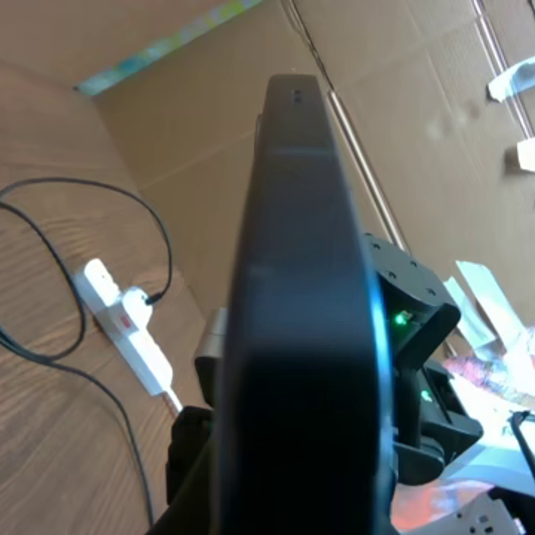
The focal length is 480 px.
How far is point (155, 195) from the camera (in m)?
1.032
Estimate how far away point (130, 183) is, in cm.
100.3
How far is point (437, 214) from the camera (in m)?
0.962
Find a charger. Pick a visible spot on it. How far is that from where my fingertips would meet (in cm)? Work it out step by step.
Where the fingertips would meet: pixel (252, 439), depth ≈ 9.5 cm
Charger: pixel (122, 309), depth ≈ 62.4 cm
Ahead = object depth - fingertip depth = 62.4 - 9.5 = 52.9 cm
Right of the fingertips ≈ -17.3 cm
Down from the fingertips ≈ 2.0 cm
Distance = sqrt(ahead^2 + right^2 + down^2) = sqrt(52.9^2 + (-17.3)^2 + 2.0^2) = 55.7 cm
